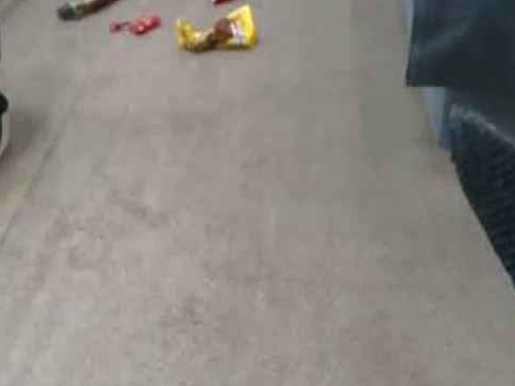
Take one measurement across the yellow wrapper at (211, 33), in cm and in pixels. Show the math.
True size ≈ 18.0 cm
Edges: (176, 41), (255, 25)
Size in pixels = sqrt((255 - 176)^2 + (41 - 25)^2) = 81 px
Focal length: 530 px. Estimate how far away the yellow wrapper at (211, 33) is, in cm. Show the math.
Depth = focal length * true size / size in pixels = 530 * 18.0 / 81 = 117.8 cm
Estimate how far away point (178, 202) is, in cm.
82.2
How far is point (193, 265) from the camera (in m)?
0.722
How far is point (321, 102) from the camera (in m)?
0.984
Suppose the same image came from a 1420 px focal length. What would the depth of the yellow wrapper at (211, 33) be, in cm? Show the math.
Depth = focal length * true size / size in pixels = 1420 * 18.0 / 81 = 315.6 cm
